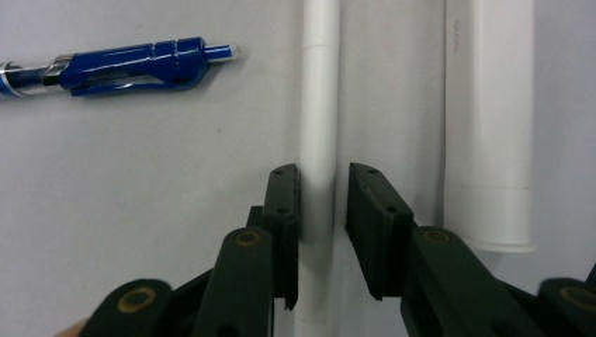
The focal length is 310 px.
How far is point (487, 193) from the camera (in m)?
0.091
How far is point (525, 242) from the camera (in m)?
0.088
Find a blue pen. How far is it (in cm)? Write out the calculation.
Location: (165, 66)
Opposite edges: (116, 50), (121, 92)
Size in the image = sqrt((121 - 116)^2 + (92 - 50)^2) = 42 px
True size ≈ 1.4 cm
Depth = focal length * true size / size in the image = 310 * 1.4 / 42 = 10.3 cm
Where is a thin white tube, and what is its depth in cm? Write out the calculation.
Location: (315, 294)
Opposite edges: (299, 168), (334, 168)
Size in the image = 334 - 299 = 35 px
True size ≈ 1.1 cm
Depth = focal length * true size / size in the image = 310 * 1.1 / 35 = 9.7 cm
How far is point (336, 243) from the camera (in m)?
0.113
